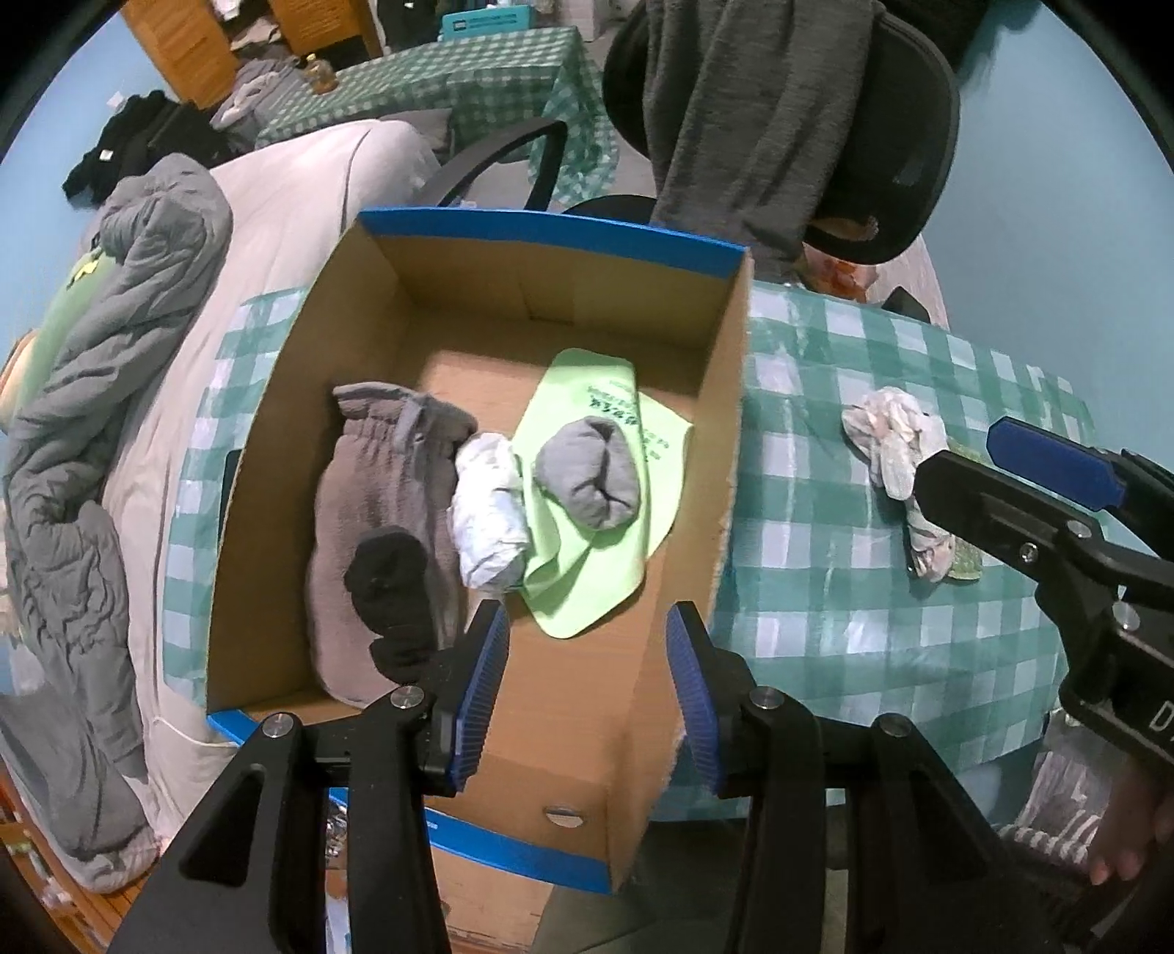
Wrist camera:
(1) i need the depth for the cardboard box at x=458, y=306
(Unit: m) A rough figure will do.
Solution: 0.30 m.
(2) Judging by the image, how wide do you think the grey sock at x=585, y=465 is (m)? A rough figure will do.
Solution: 0.06 m wide.
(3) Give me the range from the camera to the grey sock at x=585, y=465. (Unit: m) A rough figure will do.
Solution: 0.23 m from the camera.
